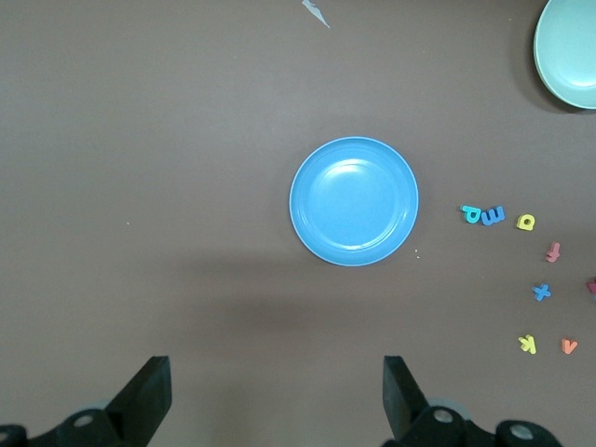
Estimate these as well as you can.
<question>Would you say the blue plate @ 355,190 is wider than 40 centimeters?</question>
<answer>Nope.</answer>
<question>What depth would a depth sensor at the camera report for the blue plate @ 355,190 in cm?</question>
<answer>56.2 centimeters.</answer>
